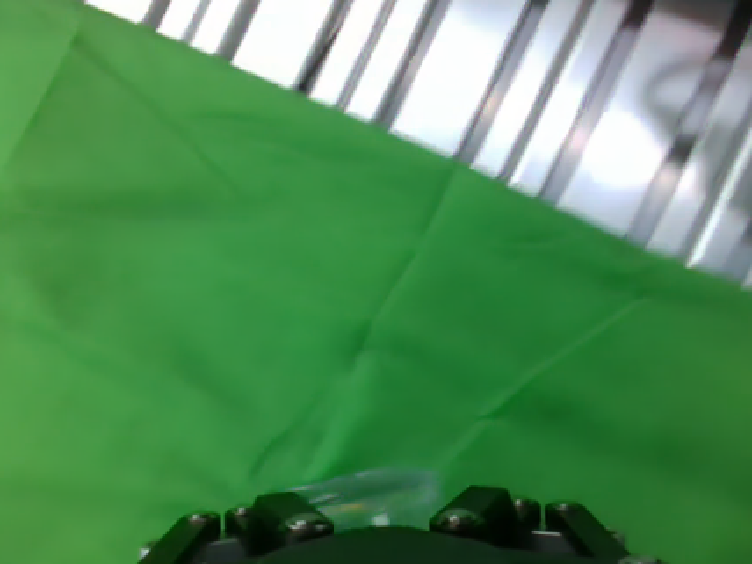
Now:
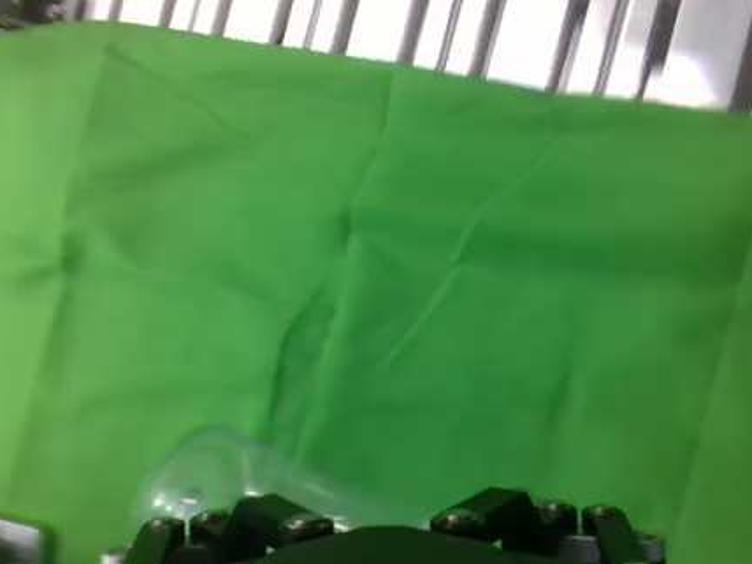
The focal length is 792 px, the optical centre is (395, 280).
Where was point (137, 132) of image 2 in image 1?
[95, 155]
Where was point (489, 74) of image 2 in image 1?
[561, 201]
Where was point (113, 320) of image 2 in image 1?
[20, 387]
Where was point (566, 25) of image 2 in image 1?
[659, 167]
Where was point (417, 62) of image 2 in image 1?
[478, 162]
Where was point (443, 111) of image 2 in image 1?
[503, 234]
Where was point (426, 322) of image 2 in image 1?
[443, 478]
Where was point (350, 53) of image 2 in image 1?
[398, 128]
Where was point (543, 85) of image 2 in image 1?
[624, 232]
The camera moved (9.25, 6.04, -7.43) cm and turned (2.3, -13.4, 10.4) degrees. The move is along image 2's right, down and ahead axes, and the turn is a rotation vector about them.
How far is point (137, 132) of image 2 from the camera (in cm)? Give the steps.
Match in image 1: (95, 155)
Lens distortion: small
With the camera's turn undone = (95, 155) rotated by (-2.3, 13.4, -10.4) degrees = (279, 230)
Shift in x = 279 - 137 = 142 px
Pixels from centre = 279 - 395 = -116 px
Depth = (focal length × move right - pixels from centre × move ahead) / shift = (792 × 9.25 - (-116) × (-7.43)) / 142 = (7326 - 861.88) / 142 = 6464.12 / 142 = 45.5 cm
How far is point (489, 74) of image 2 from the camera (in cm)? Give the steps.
Match in image 1: (561, 201)
Lens distortion: small
With the camera's turn undone = (561, 201) rotated by (-2.3, 13.4, -10.4) degrees = (750, 180)
Shift in x = 750 - 489 = 261 px
Pixels from centre = 750 - 395 = 355 px
Depth = (focal length × move right - pixels from centre × move ahead) / shift = (792 × 9.25 - 355 × (-7.43)) / 261 = (7326 - (-2637.65)) / 261 = 9963.65 / 261 = 38.2 cm
